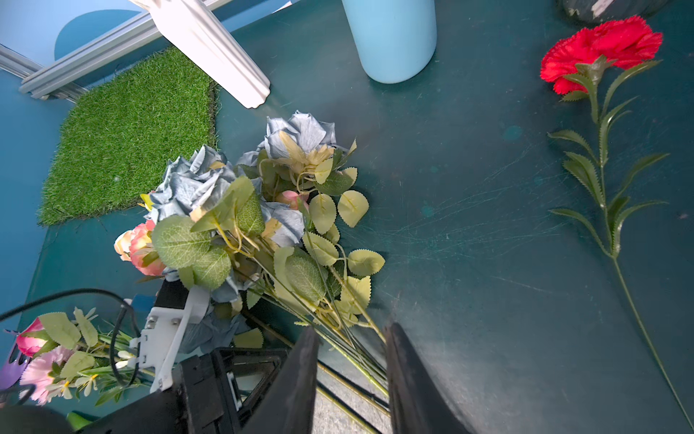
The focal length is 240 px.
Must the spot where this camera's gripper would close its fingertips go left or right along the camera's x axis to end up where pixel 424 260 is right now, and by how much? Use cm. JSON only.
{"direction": "right", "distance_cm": 8.3}

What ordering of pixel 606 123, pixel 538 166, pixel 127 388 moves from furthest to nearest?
pixel 127 388, pixel 538 166, pixel 606 123

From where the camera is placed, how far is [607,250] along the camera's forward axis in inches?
8.30

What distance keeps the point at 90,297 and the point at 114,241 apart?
0.306ft

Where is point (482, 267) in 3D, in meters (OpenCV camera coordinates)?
(0.133, 0.057, 0.239)

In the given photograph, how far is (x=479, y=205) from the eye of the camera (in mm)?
254

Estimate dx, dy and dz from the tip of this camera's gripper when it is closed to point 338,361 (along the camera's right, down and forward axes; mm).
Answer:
(-9, 104, 162)

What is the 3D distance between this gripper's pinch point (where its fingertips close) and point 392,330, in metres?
0.018

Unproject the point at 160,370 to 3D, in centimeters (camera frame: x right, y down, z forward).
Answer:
(-14.4, 11.9, 18.7)

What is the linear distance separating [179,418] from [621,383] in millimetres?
325

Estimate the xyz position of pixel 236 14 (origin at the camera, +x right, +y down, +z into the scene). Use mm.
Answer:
(-213, -343, 469)

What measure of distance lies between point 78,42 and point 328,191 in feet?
2.246

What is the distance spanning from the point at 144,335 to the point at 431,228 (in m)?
0.281

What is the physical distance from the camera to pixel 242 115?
1.356ft

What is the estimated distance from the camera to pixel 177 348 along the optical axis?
0.199 metres

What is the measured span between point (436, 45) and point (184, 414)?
1.395 ft

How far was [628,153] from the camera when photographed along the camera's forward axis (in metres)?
0.225

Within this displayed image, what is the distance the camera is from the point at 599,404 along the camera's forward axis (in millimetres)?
187

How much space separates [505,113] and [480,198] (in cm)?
9.7

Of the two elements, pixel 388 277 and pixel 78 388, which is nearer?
pixel 388 277

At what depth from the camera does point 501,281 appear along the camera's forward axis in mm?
230

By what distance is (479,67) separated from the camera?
0.970ft

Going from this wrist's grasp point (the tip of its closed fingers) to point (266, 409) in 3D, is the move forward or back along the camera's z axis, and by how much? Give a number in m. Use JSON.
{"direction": "back", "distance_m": 0.030}

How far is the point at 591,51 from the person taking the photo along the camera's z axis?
0.691 ft

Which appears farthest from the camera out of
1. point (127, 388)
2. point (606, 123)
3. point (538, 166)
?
point (127, 388)

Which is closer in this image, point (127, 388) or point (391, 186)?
point (391, 186)
